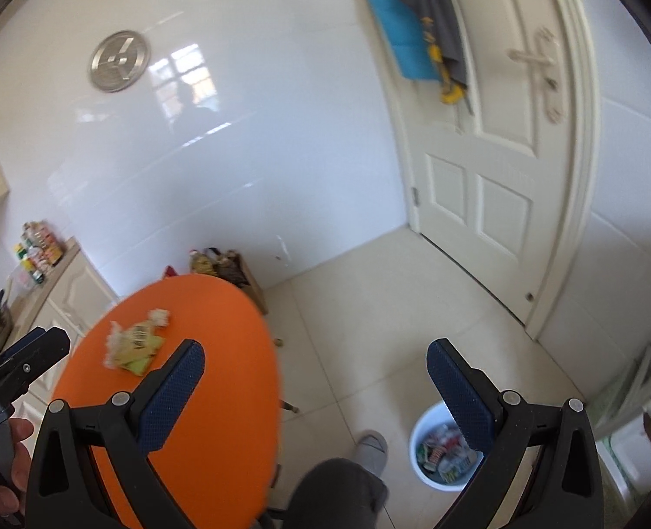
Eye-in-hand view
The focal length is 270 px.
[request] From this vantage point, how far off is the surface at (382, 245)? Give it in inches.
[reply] 60.5 inches
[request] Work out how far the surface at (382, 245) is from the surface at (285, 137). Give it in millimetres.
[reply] 808 millimetres
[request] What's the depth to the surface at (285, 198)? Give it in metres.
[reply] 1.290 metres
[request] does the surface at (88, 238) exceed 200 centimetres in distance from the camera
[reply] no
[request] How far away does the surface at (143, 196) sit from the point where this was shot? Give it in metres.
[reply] 1.020 metres
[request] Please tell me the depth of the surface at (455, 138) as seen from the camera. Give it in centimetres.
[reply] 86.8 centimetres
